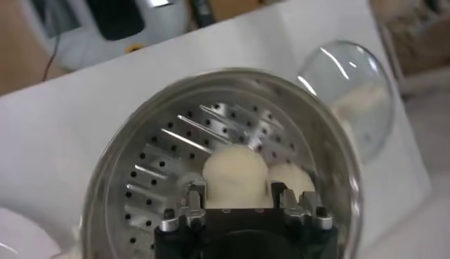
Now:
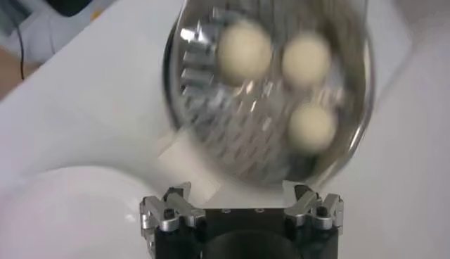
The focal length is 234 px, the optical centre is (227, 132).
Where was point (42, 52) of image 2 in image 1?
[71, 61]
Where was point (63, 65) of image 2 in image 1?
[43, 96]
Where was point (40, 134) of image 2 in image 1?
out of view
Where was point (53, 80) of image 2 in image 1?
[24, 107]
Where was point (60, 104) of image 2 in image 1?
[19, 133]
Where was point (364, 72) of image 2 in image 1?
[348, 232]
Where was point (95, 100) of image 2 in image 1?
[58, 140]
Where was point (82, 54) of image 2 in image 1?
[68, 91]
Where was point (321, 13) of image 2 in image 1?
[319, 145]
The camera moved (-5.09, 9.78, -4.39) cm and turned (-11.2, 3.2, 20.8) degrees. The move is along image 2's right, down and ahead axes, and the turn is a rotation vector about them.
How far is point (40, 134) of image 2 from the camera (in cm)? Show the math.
In image 1: out of view, so can't triangulate
Depth ~ 37.4 cm
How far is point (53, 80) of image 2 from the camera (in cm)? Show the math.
In image 1: (24, 107)
Lens distortion: small
Corrected for the turn = (24, 107) rotated by (11.2, -3.2, -20.8) degrees = (-6, 140)
Shift in y = 140 - 80 = 60 px
Pixels from centre = 140 - 132 = 8 px
Depth = (focal length * move down - pixels from centre * move ahead) / shift = (234 * 9.78 - 8 * (-4.39)) / 60 = (2288.52 - (-35.12)) / 60 = 2323.64 / 60 = 38.7 cm
